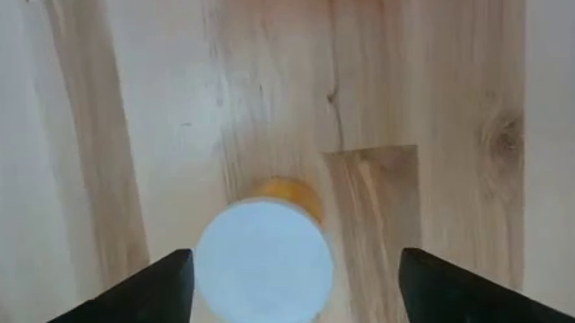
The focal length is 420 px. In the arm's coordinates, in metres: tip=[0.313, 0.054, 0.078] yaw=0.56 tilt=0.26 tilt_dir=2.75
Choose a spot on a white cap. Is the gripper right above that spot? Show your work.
White cap: pixel (264, 264)
Spot straight below the gripper: (305, 247)
Gap right in the picture ≈ -0.013 m
Gap up in the picture ≈ -0.006 m
Picture right, in the arm's axes = (cos(yaw), sin(yaw)) = (cos(0.56), sin(0.56)) = (0.847, 0.531)
Picture up, in the arm's axes = (-sin(yaw), cos(yaw)) = (-0.531, 0.847)
Move = gap right × picture right + gap up × picture up = -0.013 × (0.847, 0.531) + (-0.006) × (-0.531, 0.847) = (-0.008, -0.012) m
Goal = tip + move = (0.313, 0.054) + (-0.008, -0.012) = (0.305, 0.042) m
Distance to move = √((-0.008)² + (-0.012)²) = 0.014 m
Lined up (within 0.02 m)? 0.014 < 0.02, so yes
